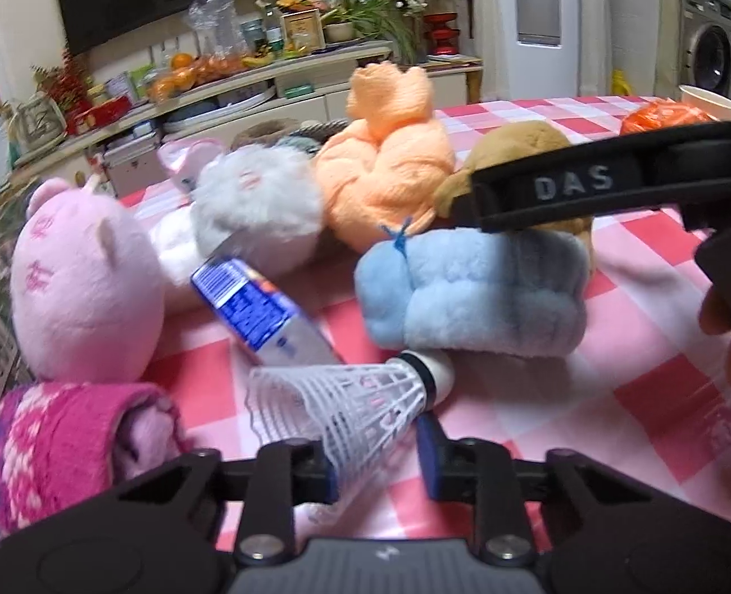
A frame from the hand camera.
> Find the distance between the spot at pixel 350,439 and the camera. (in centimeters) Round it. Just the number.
11
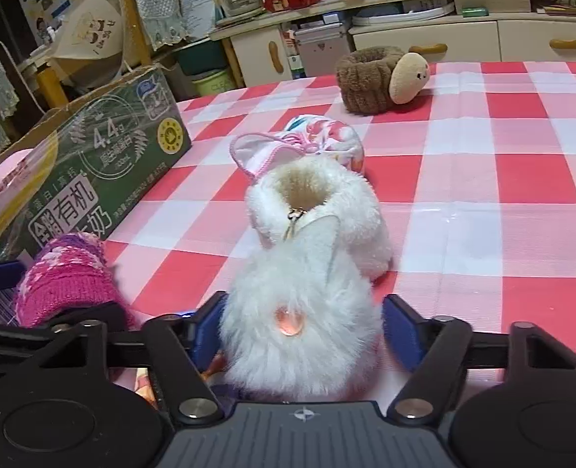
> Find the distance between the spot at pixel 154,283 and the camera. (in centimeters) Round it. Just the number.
24
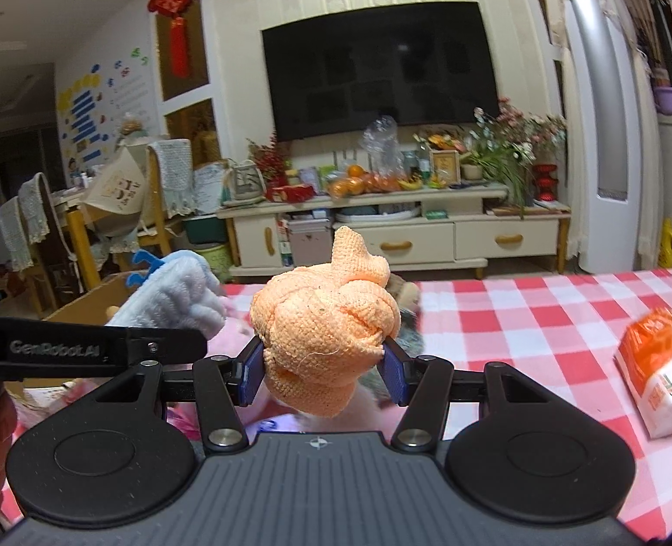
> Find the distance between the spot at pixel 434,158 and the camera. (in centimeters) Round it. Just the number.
131
